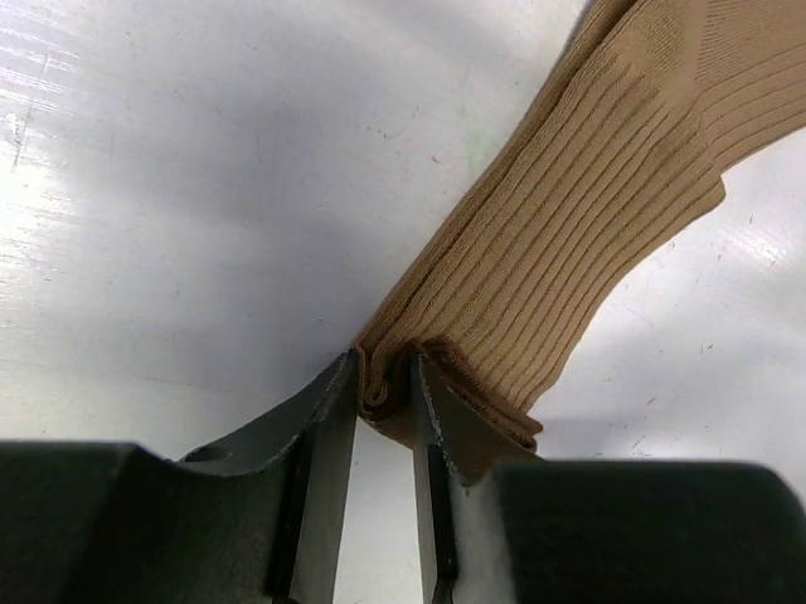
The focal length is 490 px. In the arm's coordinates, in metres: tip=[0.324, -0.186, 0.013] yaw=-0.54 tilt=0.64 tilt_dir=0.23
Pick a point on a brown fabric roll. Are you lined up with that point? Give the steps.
Brown fabric roll: pixel (664, 91)
Spot straight below the gripper: (378, 360)
Offset right in the picture ~ 0.093 m
Offset up in the picture ~ 0.076 m
Picture right, in the arm's axes = (cos(yaw), sin(yaw)) = (cos(-0.54), sin(-0.54)) = (0.858, -0.514)
Picture up, in the arm's axes = (-sin(yaw), cos(yaw)) = (0.514, 0.858)
Move = offset right * picture right + offset up * picture up = 0.093 * (0.858, -0.514) + 0.076 * (0.514, 0.858) = (0.119, 0.017) m
Goal = tip + move = (0.324, -0.186) + (0.119, 0.017) = (0.443, -0.169) m
Length of the move = sqrt(0.119**2 + 0.017**2) = 0.120 m
Lined up (within 0.02 m)? 0.120 >= 0.02, so no
